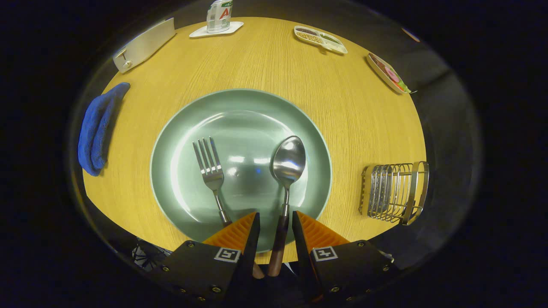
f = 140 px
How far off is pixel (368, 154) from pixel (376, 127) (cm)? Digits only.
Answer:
7.8
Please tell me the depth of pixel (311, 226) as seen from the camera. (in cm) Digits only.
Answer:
9.9
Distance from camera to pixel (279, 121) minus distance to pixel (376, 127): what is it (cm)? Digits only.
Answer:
-5.0
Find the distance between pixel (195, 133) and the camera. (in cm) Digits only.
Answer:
15.4
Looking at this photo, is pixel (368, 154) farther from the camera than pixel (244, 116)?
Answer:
Yes
